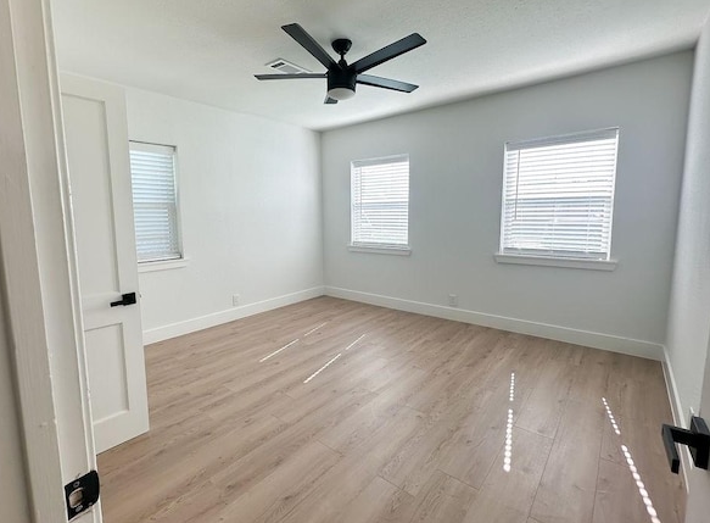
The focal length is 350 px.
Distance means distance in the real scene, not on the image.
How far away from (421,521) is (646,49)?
370 centimetres

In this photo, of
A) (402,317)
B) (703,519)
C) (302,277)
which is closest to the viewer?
(703,519)

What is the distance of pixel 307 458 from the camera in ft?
6.41

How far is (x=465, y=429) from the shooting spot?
2.19 metres

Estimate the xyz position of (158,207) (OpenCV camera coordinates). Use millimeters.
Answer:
(-2111, -574, 3834)

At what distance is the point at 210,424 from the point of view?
2.29 meters

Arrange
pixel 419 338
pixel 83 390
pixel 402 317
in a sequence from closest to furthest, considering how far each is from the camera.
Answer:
pixel 83 390
pixel 419 338
pixel 402 317

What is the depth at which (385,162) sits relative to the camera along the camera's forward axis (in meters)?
4.92

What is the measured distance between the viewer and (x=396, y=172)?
4.84 meters

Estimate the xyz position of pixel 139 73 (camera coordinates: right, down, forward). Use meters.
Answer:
(-1.93, -1.68, 3.20)

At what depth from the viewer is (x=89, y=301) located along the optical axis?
1.95 metres

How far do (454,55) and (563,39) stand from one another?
2.58 feet

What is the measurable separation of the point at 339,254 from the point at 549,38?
374 cm

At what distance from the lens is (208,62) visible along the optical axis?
9.76 ft

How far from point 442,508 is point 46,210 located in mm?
1853

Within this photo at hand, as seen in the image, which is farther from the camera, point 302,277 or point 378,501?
point 302,277

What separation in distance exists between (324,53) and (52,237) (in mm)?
2203

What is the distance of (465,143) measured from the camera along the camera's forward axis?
4073mm

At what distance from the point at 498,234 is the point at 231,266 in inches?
128

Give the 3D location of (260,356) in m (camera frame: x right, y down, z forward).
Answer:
(-0.90, 0.91, 3.35)

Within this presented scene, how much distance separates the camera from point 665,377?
273cm

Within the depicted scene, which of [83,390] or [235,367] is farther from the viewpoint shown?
[235,367]

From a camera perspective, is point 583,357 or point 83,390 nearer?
point 83,390
